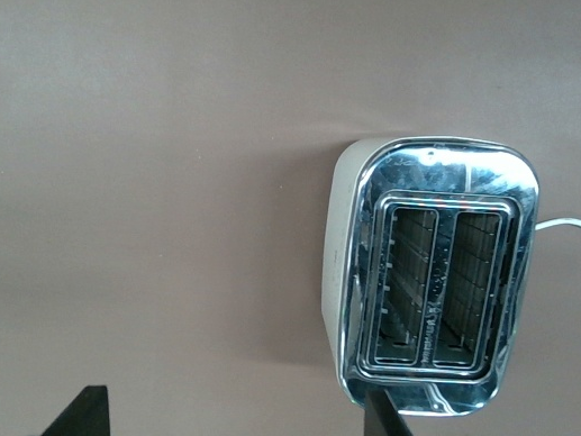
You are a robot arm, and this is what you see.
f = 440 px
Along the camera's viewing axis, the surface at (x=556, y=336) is 579 mm out.
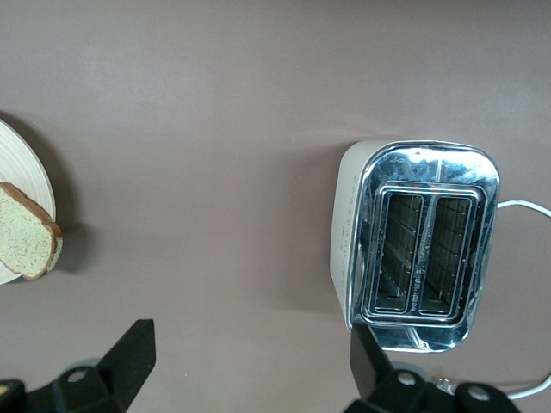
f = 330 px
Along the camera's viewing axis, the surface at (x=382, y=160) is 348 mm out.
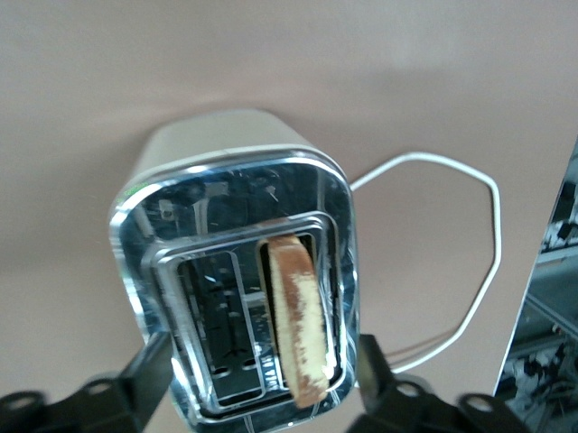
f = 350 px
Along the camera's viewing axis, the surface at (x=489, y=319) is 610 mm out.
